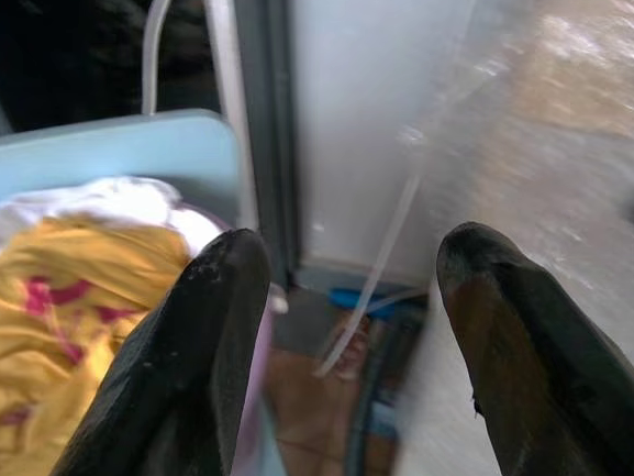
The real-world distance between the spot at pixel (329, 259) and the spot at pixel (130, 164) is approximately 24.1 inches.
In this image, the depth of the spot at pixel (319, 461) is roughly 34.2 inches.
Seen from the camera, the spot at pixel (130, 164) lies at a depth of 17.8 inches.
The range from the camera to the spot at pixel (88, 375) is 11.8 inches.
In this image, the depth of the spot at pixel (329, 259) is roughly 39.8 inches.
Of the spot at pixel (322, 131) and the spot at pixel (525, 354), the one in front from the camera's view is the spot at pixel (525, 354).
The 3D distance between the spot at pixel (525, 354) and the spot at pixel (319, 461) comes to 35.6 inches.
Measured from the camera, the spot at pixel (507, 312) is 2.7 inches away.
